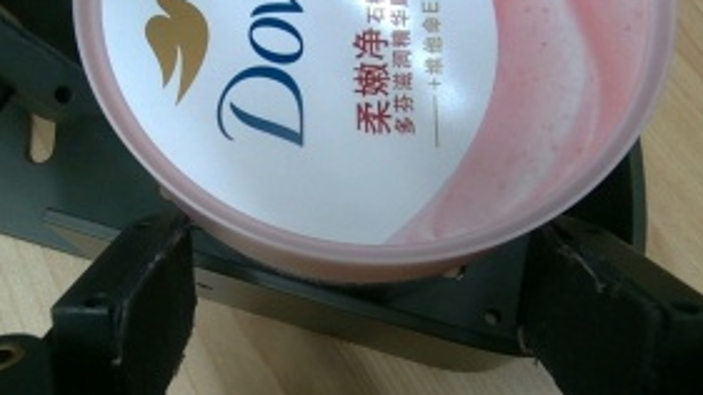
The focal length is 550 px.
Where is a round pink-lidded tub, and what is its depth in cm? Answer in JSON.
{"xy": [376, 91], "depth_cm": 7.1}
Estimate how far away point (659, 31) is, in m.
0.09
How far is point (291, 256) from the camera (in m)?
0.08
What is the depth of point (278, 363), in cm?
14.2
